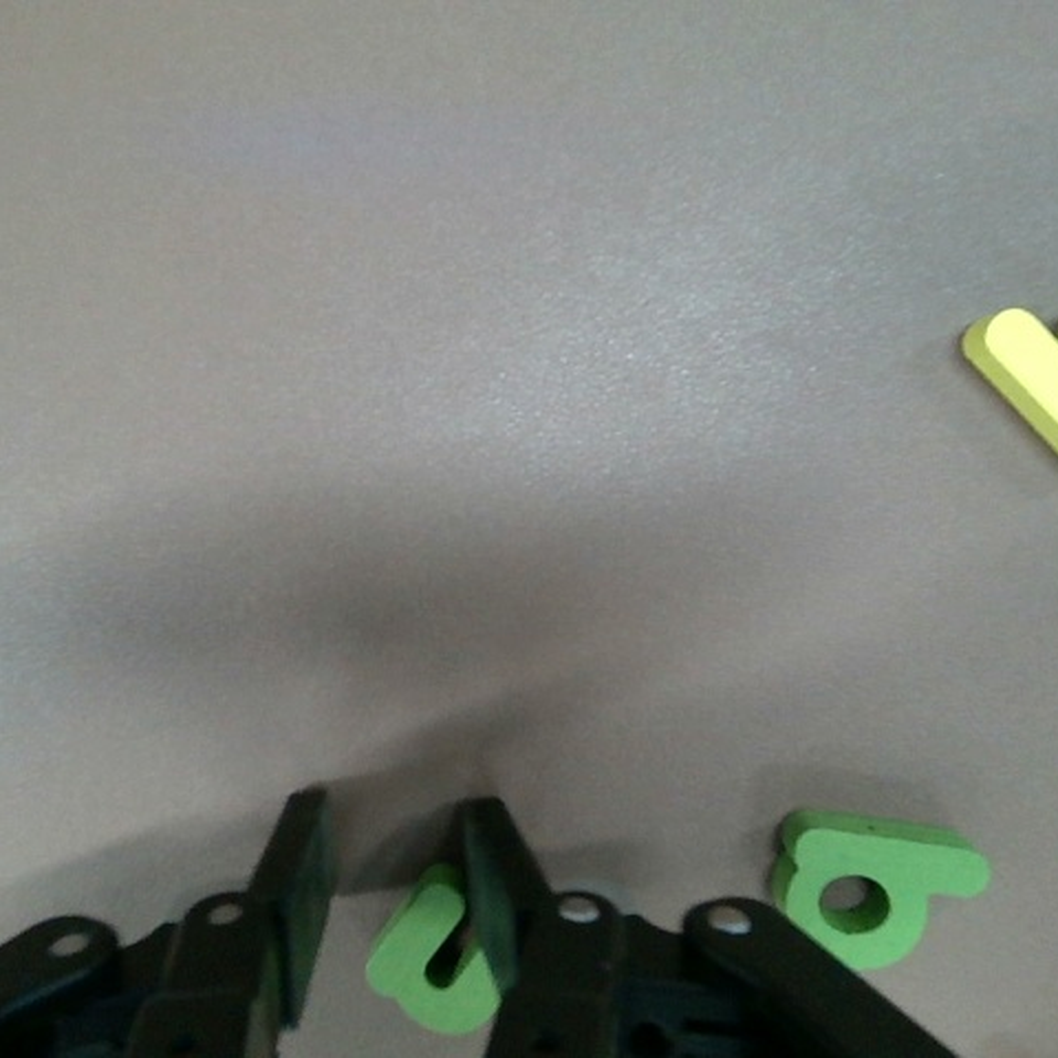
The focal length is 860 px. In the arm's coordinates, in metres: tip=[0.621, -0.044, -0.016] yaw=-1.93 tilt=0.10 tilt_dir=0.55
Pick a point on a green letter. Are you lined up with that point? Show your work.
Green letter: at (437, 962)
Spot straight below the gripper: (402, 842)
Error right in the picture ≈ 0.008 m
Error up in the picture ≈ -0.016 m
Picture right, in the arm's axes = (cos(yaw), sin(yaw)) = (cos(-1.93), sin(-1.93)) = (-0.352, -0.936)
Picture up, in the arm's axes = (-sin(yaw), cos(yaw)) = (0.936, -0.352)
Move = error right · picture right + error up · picture up = 0.008 · (-0.352, -0.936) + (-0.016) · (0.936, -0.352) = (-0.018, -0.002) m
New position = tip + move = (0.621, -0.044) + (-0.018, -0.002) = (0.603, -0.046) m
Distance to move = √((-0.018)² + (-0.002)²) = 0.018 m
Lined up (within 0.02 m)? 0.018 < 0.02, so yes
